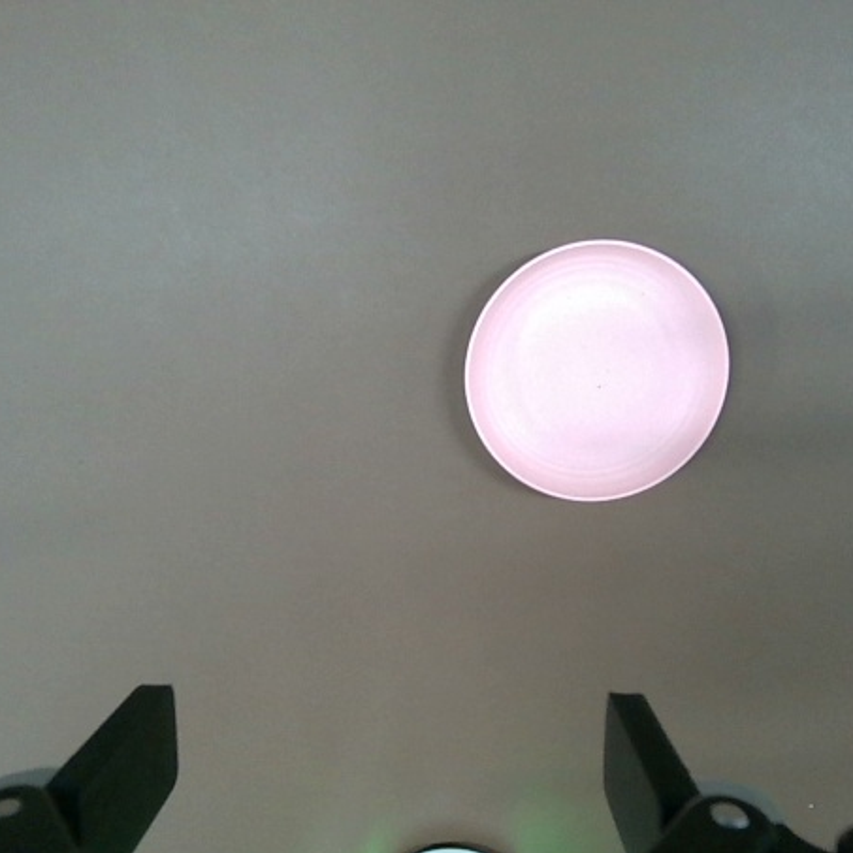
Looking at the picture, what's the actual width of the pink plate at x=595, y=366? 19.9 centimetres
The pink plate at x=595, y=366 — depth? 56.8 centimetres
